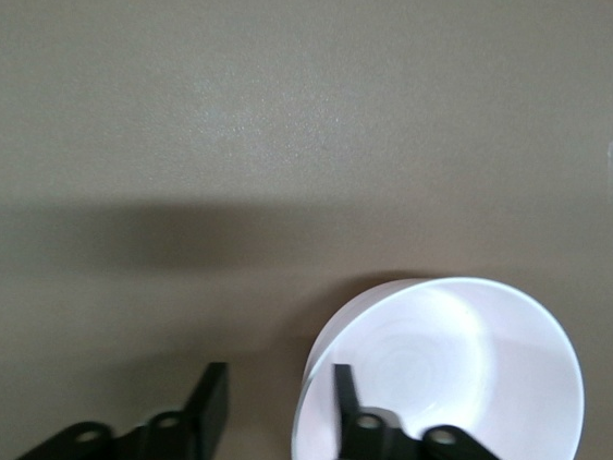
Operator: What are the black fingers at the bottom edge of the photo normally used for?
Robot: They are used for gripping and holding objects.
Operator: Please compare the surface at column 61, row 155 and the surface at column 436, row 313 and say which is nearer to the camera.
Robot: the surface at column 61, row 155
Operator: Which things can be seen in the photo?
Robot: A white round container, two black gripper fingers and a plain grey-brown surface are in view.
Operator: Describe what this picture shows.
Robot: A gripper with black fingers is over a plain grey-brown surface, with one finger in front of an empty white round container at the lower right.
